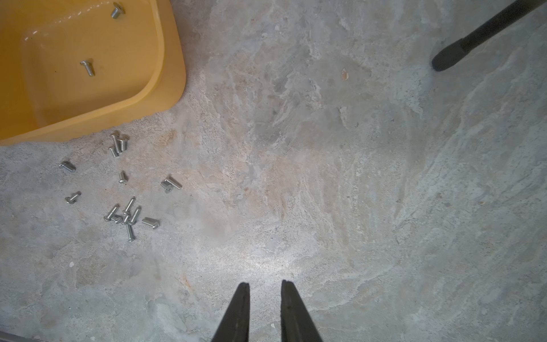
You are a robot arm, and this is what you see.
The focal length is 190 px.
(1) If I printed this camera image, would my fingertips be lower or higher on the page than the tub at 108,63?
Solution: lower
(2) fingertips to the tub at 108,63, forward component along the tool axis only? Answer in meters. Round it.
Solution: 0.22
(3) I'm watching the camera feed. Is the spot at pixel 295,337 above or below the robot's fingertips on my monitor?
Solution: below
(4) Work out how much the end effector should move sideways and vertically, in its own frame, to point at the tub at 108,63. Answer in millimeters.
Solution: 205 to the left, 105 up
